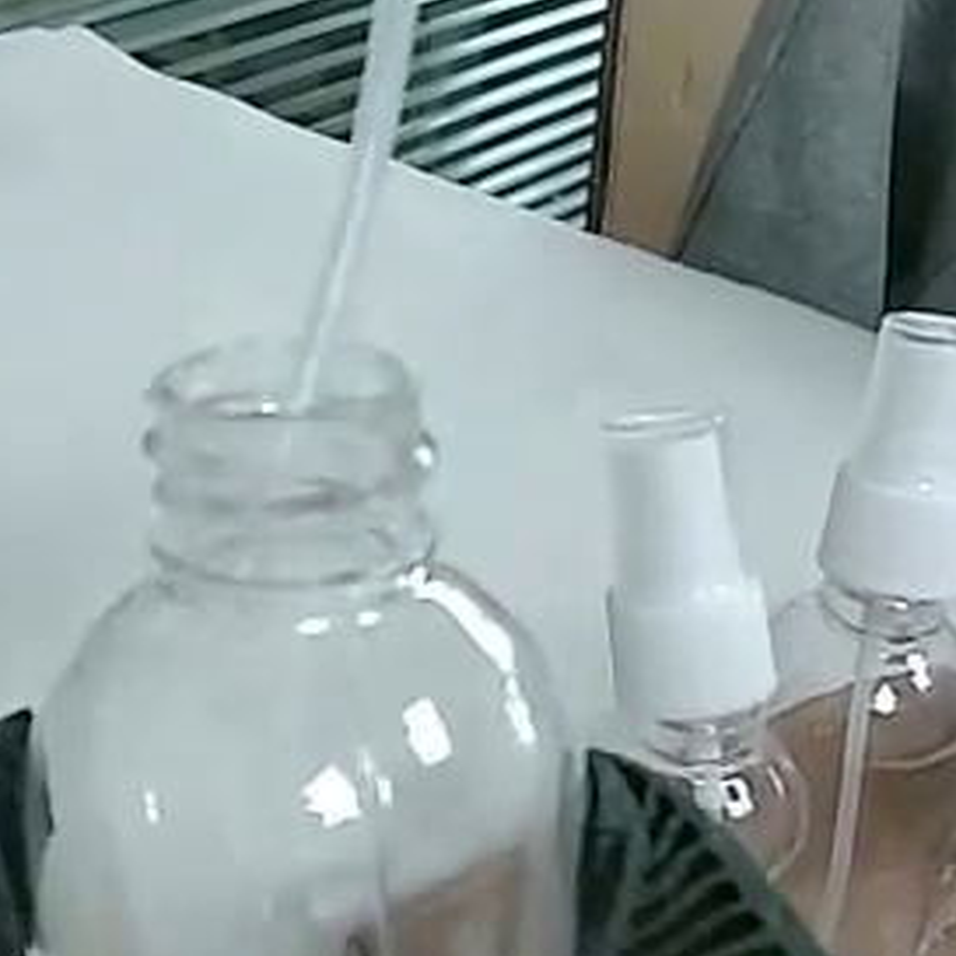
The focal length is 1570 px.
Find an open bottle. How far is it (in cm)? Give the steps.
Pixel: (292, 775)
Edges: (43, 856), (572, 856)
Span in pixels = 572 − 43 = 529 px
Real span ≈ 4.3 cm
Distance = focal length × real span ÷ span in pixels = 1570 × 4.3 ÷ 529 = 12.8 cm
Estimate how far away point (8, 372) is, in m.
0.565
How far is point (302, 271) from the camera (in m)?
0.630
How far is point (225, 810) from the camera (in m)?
0.121
